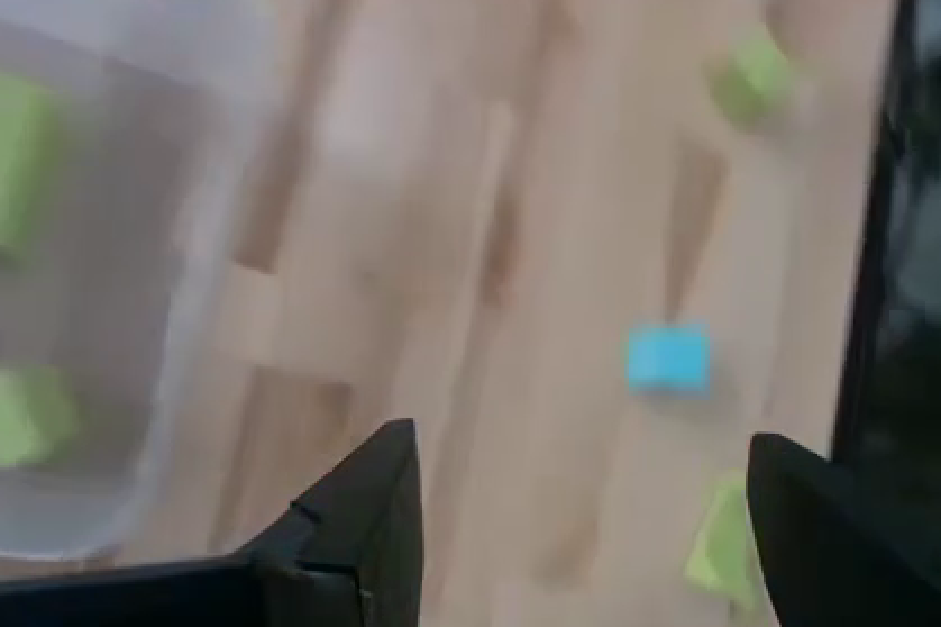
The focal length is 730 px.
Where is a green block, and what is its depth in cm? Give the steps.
Position in the image: (14, 401)
Opposite edges: (12, 370), (27, 463)
Size in the image = sqrt((27 - 12)^2 + (463 - 370)^2) = 94 px
Actual size ≈ 3.5 cm
Depth = focal length * actual size / size in the image = 730 * 3.5 / 94 = 27.2 cm
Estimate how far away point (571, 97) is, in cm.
36.4
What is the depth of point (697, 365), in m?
0.36
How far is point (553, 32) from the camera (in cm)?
36.1
